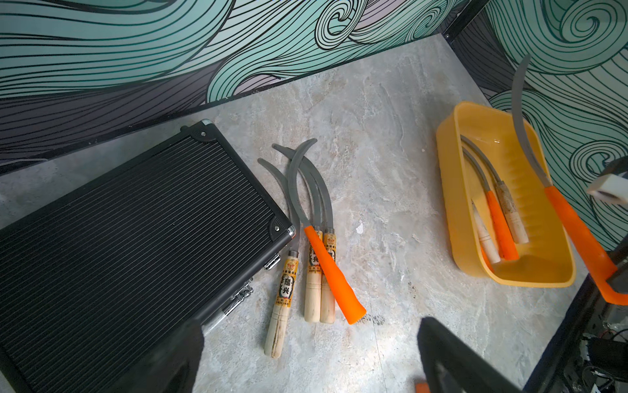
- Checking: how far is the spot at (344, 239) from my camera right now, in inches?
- 15.5 inches
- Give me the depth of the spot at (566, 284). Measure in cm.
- 40.8 centimeters
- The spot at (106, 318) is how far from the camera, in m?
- 0.229 meters
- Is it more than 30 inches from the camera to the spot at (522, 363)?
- no
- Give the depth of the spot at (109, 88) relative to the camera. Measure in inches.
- 11.8 inches
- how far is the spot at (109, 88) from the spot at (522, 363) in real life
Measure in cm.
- 82.6 centimeters
